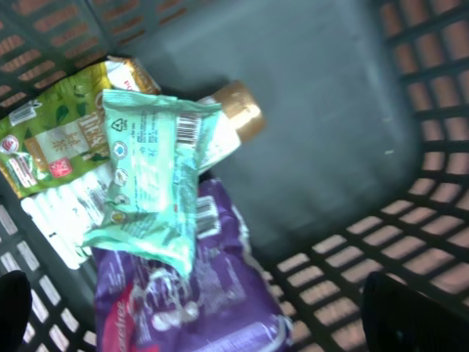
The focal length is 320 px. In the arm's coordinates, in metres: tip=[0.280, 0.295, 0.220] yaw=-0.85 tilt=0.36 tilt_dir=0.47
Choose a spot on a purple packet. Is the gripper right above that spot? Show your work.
Purple packet: at (211, 313)
Where the gripper would land: (173, 204)
Offset right in the picture ≈ 0.022 m
Offset up in the picture ≈ -0.062 m
Picture right, in the arm's axes = (cos(yaw), sin(yaw)) = (cos(-0.85), sin(-0.85)) = (0.660, -0.751)
Picture up, in the arm's axes = (-sin(yaw), cos(yaw)) = (0.751, 0.660)
Move = offset right × picture right + offset up × picture up = 0.022 × (0.660, -0.751) + (-0.062) × (0.751, 0.660) = (-0.032, -0.057) m
Target = tip + move = (0.280, 0.295) + (-0.032, -0.057) = (0.248, 0.238) m
Distance to move = √((-0.032)² + (-0.057)²) = 0.065 m
Lined up (within 0.02 m)? 0.065 ≥ 0.02, so no
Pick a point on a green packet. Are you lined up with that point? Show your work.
Green packet: at (156, 123)
Where the gripper would land: (173, 204)
Offset right in the picture ≈ -0.011 m
Offset up in the picture ≈ 0.057 m
Picture right, in the arm's axes = (cos(yaw), sin(yaw)) = (cos(-0.85), sin(-0.85)) = (0.660, -0.751)
Picture up, in the arm's axes = (-sin(yaw), cos(yaw)) = (0.751, 0.660)
Move = offset right × picture right + offset up × picture up = -0.011 × (0.660, -0.751) + 0.057 × (0.751, 0.660) = (0.036, 0.046) m
Target = tip + move = (0.280, 0.295) + (0.036, 0.046) = (0.316, 0.341) m
Distance to move = √(0.036² + 0.046²) = 0.058 m
Lined up (within 0.02 m)? 0.058 ≥ 0.02, so no
